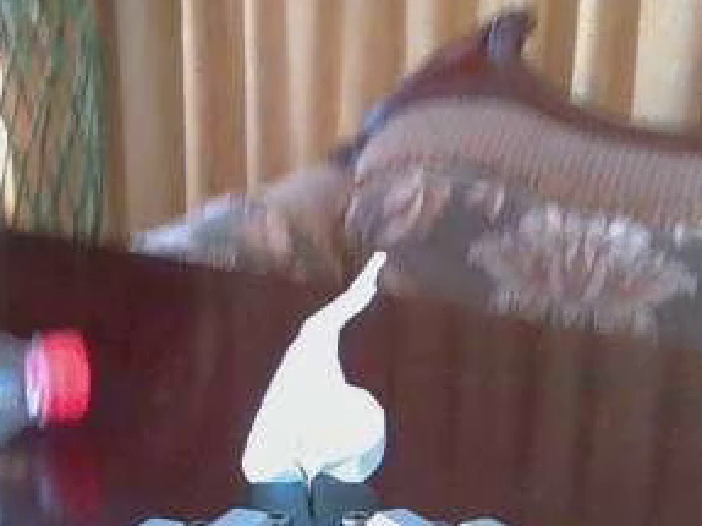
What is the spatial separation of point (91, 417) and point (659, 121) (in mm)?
1917

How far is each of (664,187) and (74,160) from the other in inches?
49.80

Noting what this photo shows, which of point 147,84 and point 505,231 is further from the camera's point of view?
point 147,84

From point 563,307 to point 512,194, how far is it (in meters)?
0.201

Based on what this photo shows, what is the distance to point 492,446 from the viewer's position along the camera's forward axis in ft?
1.306

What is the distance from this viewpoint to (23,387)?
380 millimetres

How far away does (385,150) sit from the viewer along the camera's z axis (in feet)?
5.871

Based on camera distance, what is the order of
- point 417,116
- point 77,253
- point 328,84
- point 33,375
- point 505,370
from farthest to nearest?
point 328,84 → point 417,116 → point 77,253 → point 505,370 → point 33,375

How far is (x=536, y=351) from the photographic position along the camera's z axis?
1.595 ft

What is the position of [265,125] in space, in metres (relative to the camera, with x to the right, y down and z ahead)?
(-0.235, -0.371, 2.590)

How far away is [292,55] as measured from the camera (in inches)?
99.29

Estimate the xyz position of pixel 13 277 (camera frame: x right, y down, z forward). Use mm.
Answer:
(-215, 9, 592)

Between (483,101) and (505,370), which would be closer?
(505,370)

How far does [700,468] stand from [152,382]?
24.1 cm

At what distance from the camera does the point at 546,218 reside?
1.508 metres

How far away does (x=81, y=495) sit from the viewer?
360 mm

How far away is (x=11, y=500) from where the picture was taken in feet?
1.167
